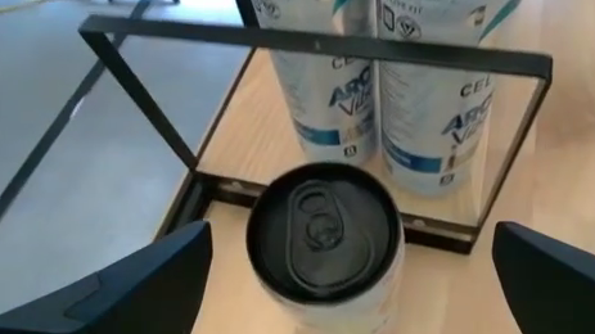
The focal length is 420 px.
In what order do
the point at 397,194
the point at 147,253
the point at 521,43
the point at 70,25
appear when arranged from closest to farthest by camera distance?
the point at 147,253, the point at 397,194, the point at 521,43, the point at 70,25

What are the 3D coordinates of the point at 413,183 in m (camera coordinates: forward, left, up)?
(0.247, -0.069, -0.010)

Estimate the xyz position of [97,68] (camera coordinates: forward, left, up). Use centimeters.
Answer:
(189.6, 90.6, 44.4)

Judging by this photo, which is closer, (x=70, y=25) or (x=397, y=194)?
(x=397, y=194)

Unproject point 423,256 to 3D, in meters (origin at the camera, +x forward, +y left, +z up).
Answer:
(0.285, -0.087, -0.062)

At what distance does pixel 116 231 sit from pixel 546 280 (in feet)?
4.888

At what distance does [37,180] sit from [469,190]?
1733 millimetres

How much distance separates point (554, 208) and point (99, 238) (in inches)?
55.85

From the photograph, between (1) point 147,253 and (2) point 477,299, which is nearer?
(1) point 147,253

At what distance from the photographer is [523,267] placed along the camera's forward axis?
90 millimetres

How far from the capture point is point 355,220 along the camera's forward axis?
0.473 feet

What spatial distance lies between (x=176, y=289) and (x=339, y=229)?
69mm

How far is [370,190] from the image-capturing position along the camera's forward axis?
0.489ft

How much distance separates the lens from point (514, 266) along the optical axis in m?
0.094

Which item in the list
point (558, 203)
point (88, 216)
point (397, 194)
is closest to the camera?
point (397, 194)

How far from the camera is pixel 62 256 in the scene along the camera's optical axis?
4.583 feet

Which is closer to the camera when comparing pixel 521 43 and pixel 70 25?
pixel 521 43

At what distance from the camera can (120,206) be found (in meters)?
1.464

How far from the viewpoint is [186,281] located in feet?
0.300

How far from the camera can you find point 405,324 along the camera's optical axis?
263 millimetres

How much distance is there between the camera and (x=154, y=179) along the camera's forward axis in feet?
4.925

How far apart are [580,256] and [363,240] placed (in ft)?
0.225

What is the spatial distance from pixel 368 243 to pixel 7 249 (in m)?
1.686
